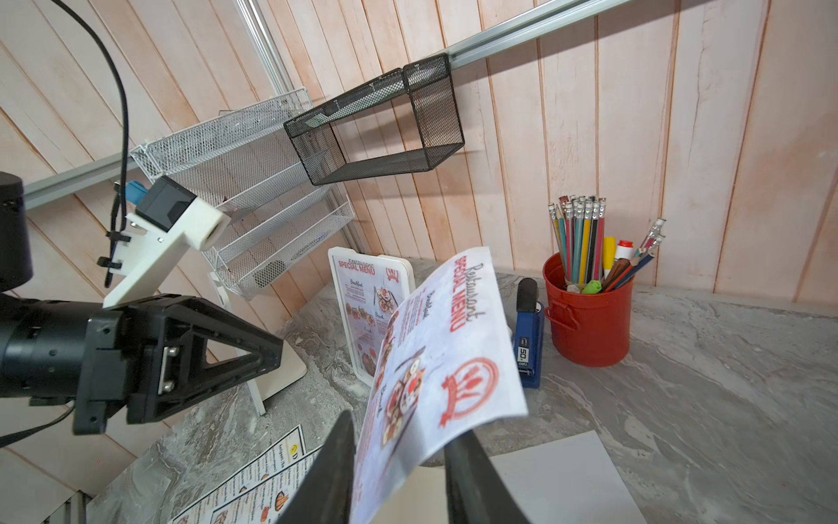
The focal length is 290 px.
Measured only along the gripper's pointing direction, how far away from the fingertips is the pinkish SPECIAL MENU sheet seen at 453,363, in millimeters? 7
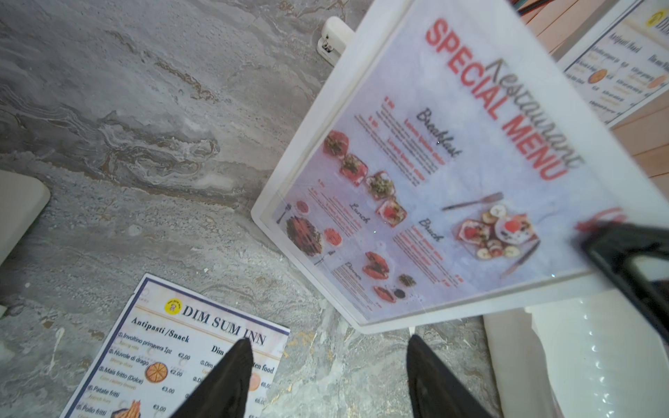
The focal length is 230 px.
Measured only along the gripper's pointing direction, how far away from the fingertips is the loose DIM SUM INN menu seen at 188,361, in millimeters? 63
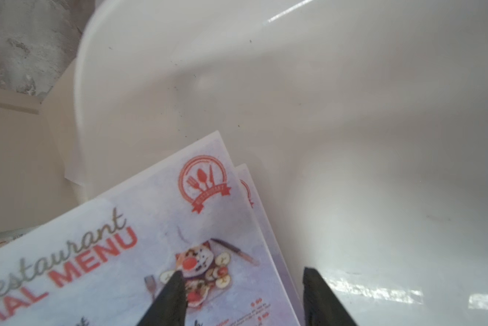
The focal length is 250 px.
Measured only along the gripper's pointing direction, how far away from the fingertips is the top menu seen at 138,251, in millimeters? 22
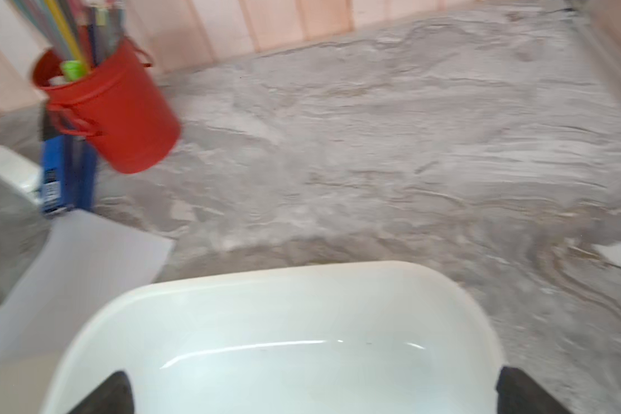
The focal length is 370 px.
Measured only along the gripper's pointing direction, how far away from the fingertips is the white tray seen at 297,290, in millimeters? 119
